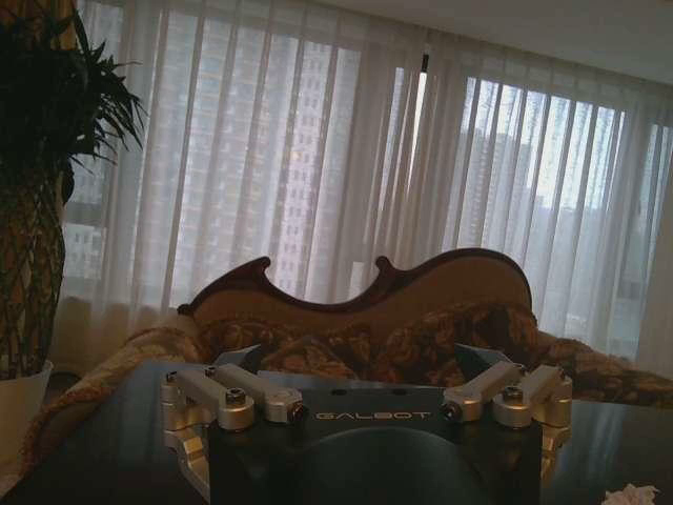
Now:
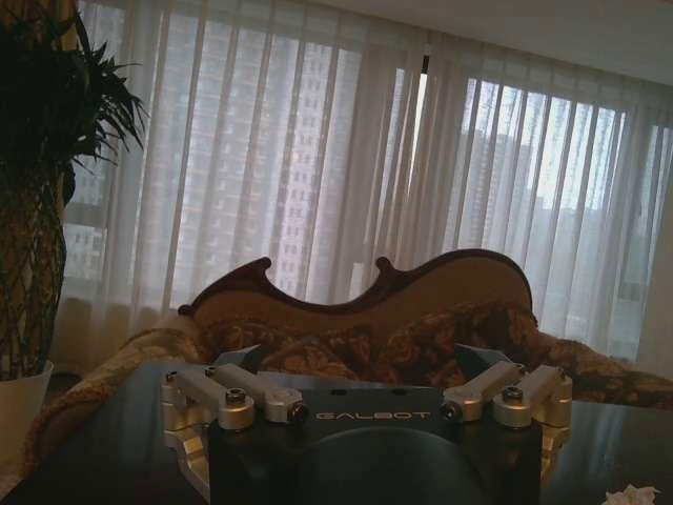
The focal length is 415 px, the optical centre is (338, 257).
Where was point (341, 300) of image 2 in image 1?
[340, 299]
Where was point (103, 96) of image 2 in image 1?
[102, 95]
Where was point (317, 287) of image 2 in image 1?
[316, 287]
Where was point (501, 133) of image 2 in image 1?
[500, 132]
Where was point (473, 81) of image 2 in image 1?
[473, 80]
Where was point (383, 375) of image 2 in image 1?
[382, 374]
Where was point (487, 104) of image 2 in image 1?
[487, 103]
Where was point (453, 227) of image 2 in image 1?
[453, 226]
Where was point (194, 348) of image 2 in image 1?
[193, 348]
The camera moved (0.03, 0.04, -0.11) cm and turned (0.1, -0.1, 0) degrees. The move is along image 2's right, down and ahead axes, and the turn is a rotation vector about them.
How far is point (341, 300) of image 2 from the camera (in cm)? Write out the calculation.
Same point in image 1: (340, 299)
Lens distortion: small
Without the rotation = (340, 299) rotated by (-0.1, 0.1, 0) degrees = (341, 300)
Shift in x = 341 - 341 = 0 px, too small to triangulate
Estimated depth ~ 252.4 cm
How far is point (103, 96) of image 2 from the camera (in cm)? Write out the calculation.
Same point in image 1: (102, 95)
Lens distortion: small
Without the rotation = (102, 95) rotated by (-0.1, 0.1, 0) degrees = (103, 96)
Shift in x = 103 - 103 = 0 px, too small to triangulate
Estimated depth ~ 169.6 cm
